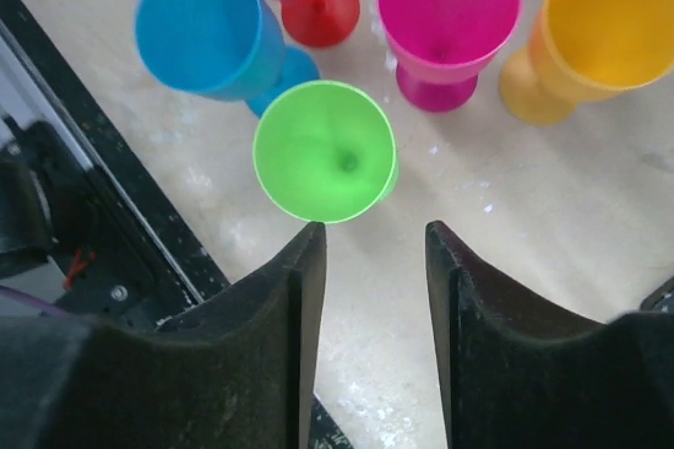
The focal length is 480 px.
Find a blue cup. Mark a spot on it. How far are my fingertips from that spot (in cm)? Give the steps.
Where the fingertips would meet: at (374, 229), depth ~ 15.0 cm
Blue cup: at (207, 33), depth ~ 34.1 cm
Ahead = object depth - fingertip depth = 34.1 - 15.0 = 19.1 cm
Right of the fingertips ~ -12.0 cm
Down from the fingertips ~ -11.8 cm
Total distance = sqrt(ahead**2 + right**2 + down**2) = sqrt(19.1**2 + (-12.0)**2 + (-11.8)**2) = 25.5 cm
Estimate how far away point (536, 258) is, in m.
0.428
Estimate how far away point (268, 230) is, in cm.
45.0
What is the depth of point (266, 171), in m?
0.288
